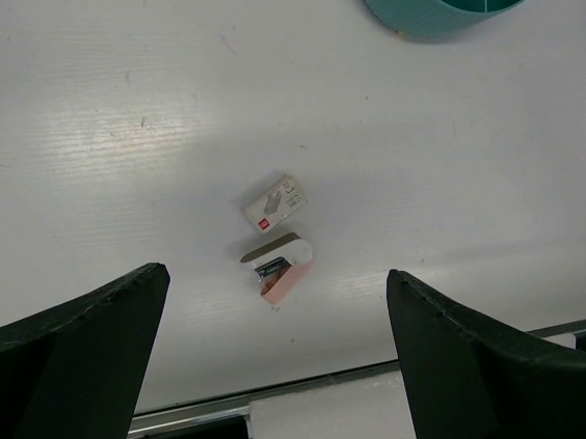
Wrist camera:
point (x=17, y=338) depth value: 0.078 m
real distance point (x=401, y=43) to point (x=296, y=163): 0.152 m
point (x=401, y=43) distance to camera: 0.390 m
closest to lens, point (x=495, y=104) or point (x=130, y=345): point (x=130, y=345)
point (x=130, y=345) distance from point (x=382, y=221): 0.331 m
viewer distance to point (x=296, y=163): 0.386 m
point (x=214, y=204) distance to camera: 0.375 m
